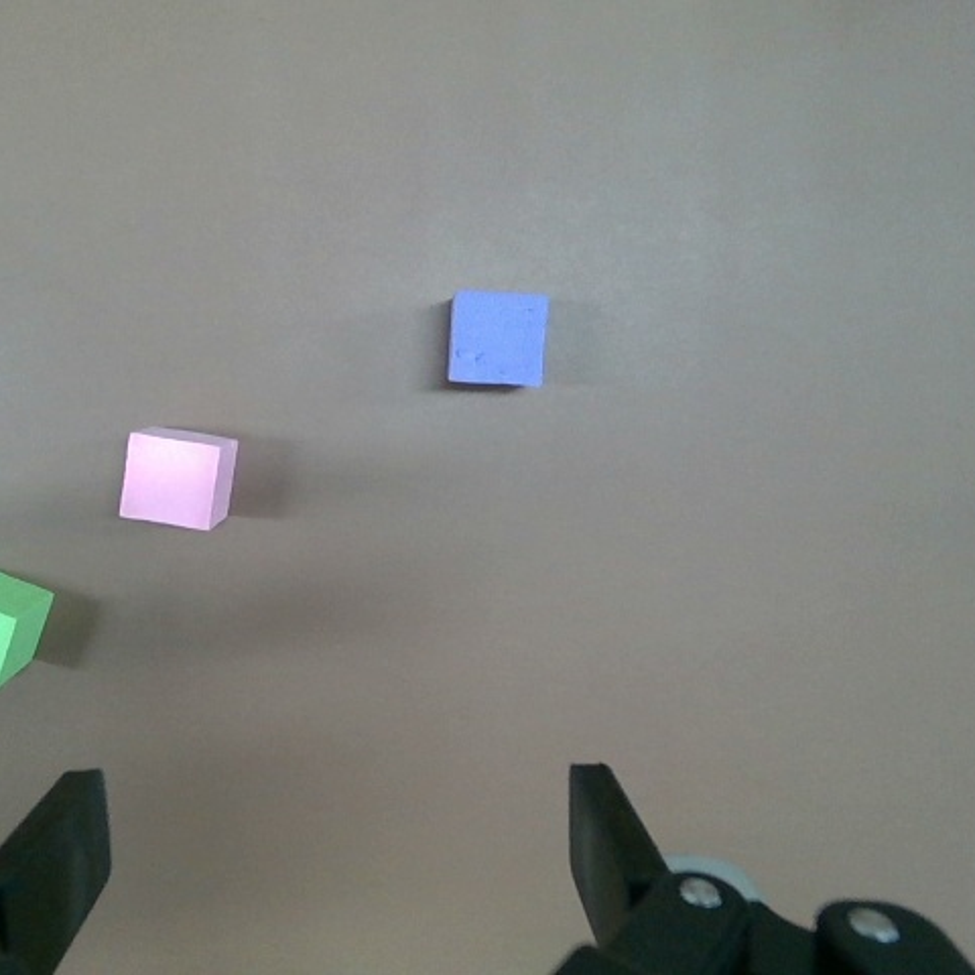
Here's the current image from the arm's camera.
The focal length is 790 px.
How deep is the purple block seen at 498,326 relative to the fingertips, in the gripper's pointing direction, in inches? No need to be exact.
around 14in
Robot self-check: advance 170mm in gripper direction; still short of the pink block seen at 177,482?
yep
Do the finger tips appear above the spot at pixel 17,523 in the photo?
nope
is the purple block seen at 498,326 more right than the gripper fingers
yep
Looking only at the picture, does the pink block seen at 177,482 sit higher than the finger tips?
yep
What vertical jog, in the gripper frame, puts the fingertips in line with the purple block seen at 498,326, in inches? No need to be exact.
up by 5in
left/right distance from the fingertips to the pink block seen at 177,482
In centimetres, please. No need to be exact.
left by 13cm
